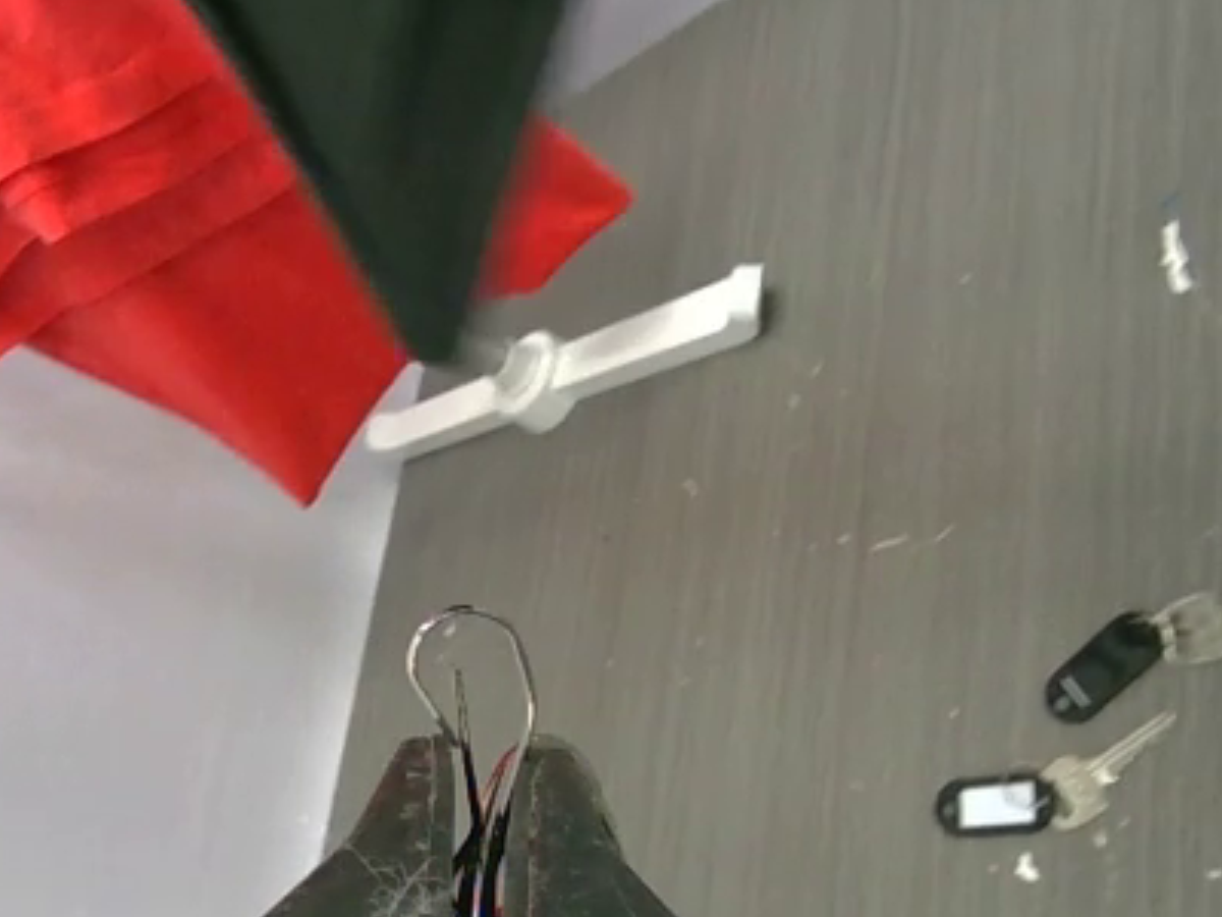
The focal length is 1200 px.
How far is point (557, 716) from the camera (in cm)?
66.2
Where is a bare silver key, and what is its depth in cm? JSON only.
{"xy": [1202, 628], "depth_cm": 40.0}
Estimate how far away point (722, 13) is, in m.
0.724
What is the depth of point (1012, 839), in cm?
43.3
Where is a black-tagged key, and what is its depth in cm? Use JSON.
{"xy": [1125, 646], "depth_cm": 41.6}
